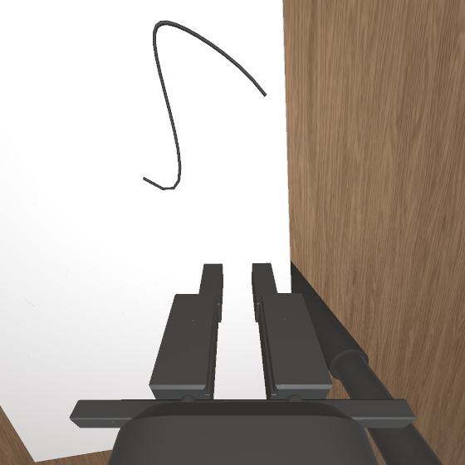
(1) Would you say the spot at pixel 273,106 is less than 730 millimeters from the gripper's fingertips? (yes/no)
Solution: Yes
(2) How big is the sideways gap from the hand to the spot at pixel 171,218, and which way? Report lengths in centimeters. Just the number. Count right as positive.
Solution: -10.9
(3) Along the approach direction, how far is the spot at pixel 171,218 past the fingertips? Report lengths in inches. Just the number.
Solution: 8.4
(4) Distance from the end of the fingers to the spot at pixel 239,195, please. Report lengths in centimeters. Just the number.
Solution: 23.8
